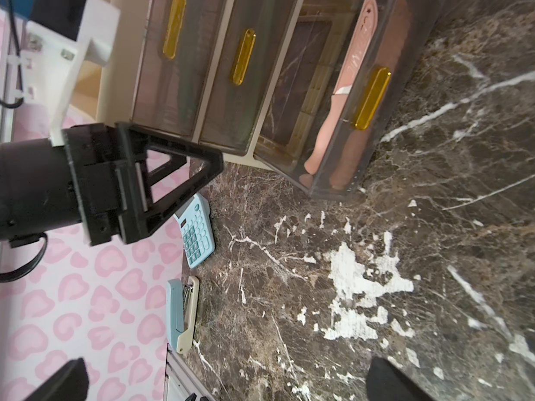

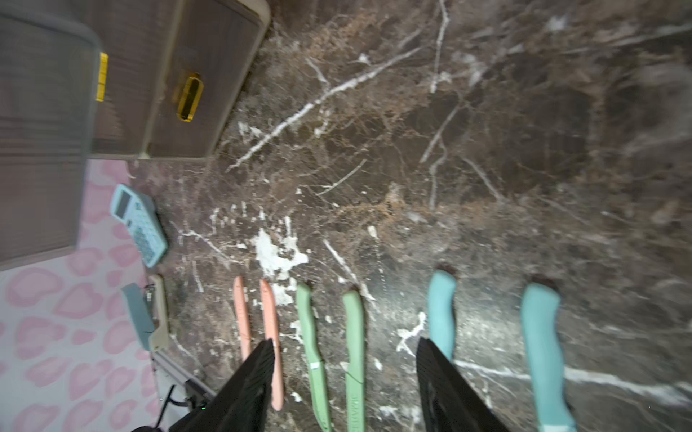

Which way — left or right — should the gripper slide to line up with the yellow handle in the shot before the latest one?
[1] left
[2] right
[1]

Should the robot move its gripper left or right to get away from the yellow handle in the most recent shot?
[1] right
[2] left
[1]

